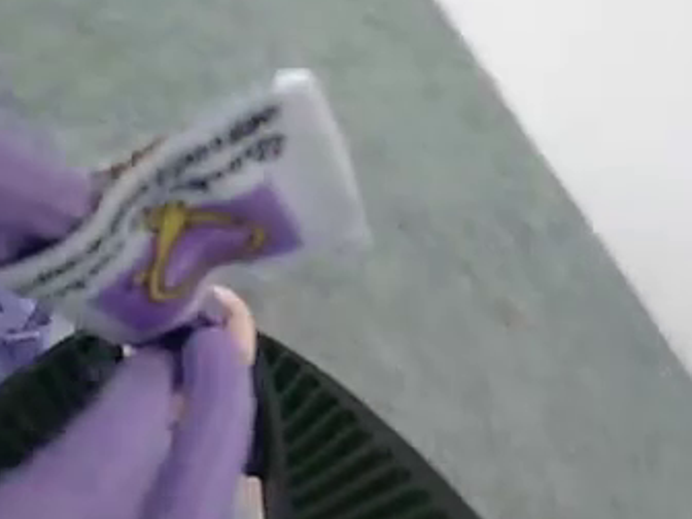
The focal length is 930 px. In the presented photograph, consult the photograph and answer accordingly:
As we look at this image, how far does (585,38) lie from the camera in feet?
1.646

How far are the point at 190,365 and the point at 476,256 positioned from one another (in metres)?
0.406

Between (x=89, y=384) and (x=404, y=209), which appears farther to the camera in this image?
(x=404, y=209)

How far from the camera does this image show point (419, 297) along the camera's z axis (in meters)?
0.480

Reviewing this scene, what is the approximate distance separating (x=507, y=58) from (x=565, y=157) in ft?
0.214

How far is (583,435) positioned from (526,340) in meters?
0.054

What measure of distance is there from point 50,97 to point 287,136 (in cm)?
35.0

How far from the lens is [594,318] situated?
20.93 inches

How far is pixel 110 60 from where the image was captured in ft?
1.461

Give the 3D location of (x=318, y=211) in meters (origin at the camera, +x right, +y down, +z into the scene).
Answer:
(-0.003, -0.006, 0.113)

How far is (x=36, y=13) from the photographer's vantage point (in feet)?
1.431

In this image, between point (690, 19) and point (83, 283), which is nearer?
point (83, 283)

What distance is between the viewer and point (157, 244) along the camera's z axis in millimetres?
105

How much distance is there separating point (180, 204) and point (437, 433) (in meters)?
0.366

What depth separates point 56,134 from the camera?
41.7cm

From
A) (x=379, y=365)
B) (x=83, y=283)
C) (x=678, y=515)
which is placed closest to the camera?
(x=83, y=283)

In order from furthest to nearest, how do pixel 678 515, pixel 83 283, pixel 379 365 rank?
1. pixel 678 515
2. pixel 379 365
3. pixel 83 283

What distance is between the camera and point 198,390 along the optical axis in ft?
0.366

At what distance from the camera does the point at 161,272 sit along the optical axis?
10.7 cm

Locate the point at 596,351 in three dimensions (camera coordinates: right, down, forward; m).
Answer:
(0.134, 0.049, 0.523)

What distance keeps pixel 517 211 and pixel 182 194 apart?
45.0 centimetres

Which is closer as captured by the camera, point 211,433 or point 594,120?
point 211,433

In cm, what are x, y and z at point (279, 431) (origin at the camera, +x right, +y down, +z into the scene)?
(-0.8, 2.1, 11.3)
